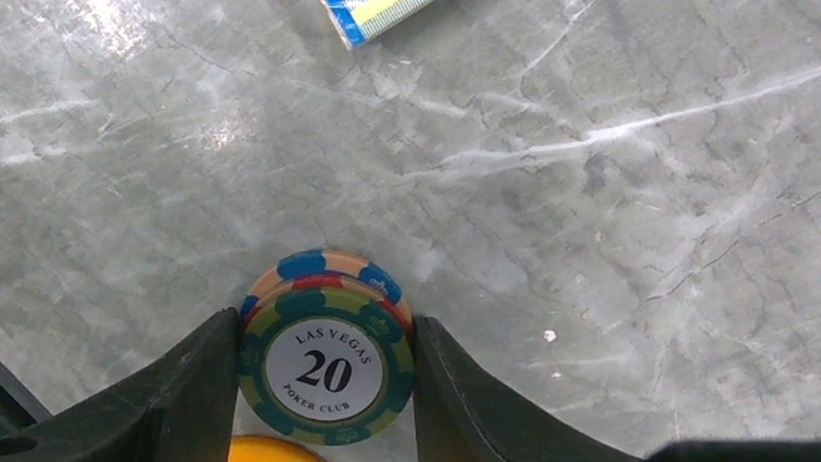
Distance of the chip near (344,404) from the gripper fingertips?
A: 6 cm
B: 11 cm
A
